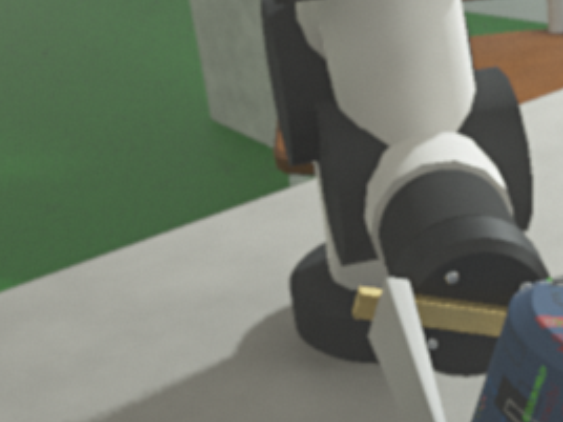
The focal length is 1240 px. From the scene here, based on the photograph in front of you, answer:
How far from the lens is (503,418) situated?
39.0cm

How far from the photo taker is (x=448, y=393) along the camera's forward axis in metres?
0.670

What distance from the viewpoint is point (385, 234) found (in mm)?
588

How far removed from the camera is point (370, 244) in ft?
2.104

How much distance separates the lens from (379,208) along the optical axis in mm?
604

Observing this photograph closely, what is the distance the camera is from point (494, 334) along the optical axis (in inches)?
21.02
